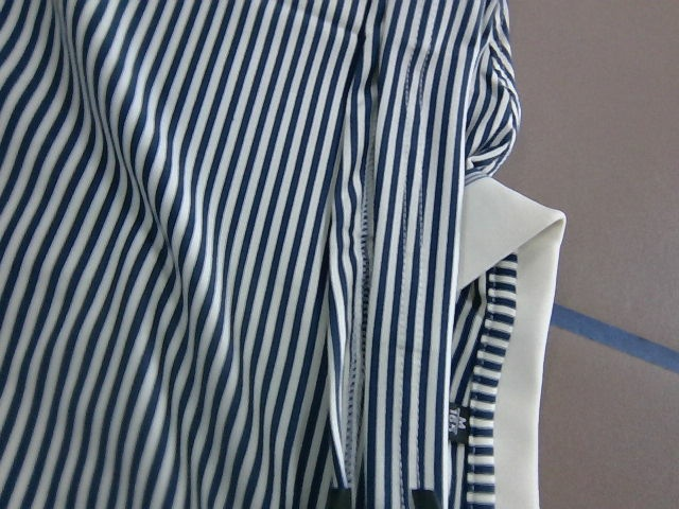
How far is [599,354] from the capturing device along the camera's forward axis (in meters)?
0.222

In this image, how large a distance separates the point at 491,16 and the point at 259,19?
0.355 ft

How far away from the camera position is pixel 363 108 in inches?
7.92

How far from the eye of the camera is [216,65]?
191mm

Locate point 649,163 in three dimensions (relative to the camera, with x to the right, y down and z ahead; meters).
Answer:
(0.162, -0.047, 0.256)

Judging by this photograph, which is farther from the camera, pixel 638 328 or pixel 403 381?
pixel 638 328

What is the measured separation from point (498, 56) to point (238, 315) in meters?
0.169

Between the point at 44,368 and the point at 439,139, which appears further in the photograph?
the point at 439,139

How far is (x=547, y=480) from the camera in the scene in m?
0.202

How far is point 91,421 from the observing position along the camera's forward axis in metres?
0.156

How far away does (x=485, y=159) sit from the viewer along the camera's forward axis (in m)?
0.208

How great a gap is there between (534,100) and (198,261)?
18.0cm

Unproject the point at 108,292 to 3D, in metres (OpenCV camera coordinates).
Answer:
(-0.078, 0.013, 0.164)

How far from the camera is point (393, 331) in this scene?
0.179 m

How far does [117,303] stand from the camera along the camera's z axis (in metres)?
0.164

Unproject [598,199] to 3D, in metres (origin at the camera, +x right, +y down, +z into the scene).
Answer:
(0.127, -0.026, 0.241)

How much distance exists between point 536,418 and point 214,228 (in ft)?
0.482

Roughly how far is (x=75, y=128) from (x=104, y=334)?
0.243ft

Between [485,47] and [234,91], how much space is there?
0.120m

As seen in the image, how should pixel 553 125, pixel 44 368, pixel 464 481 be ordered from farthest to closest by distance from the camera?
pixel 553 125 > pixel 464 481 > pixel 44 368

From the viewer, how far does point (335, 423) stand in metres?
0.171

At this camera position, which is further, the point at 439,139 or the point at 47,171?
the point at 439,139

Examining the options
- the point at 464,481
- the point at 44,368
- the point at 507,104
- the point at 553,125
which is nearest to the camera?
the point at 44,368
